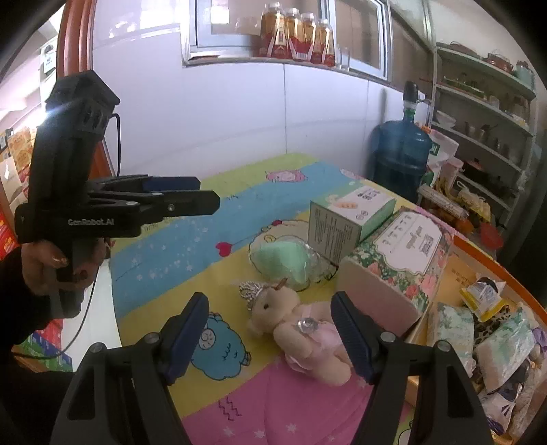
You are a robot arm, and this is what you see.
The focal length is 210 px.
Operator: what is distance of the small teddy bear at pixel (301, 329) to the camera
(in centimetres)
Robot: 14.5 centimetres.
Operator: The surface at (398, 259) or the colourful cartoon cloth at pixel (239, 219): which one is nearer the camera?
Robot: The surface at (398, 259).
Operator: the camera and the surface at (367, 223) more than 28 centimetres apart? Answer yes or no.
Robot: No.
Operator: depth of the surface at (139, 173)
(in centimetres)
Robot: 35.9 centimetres.
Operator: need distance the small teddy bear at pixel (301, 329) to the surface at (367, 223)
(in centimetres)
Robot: 11.3 centimetres.
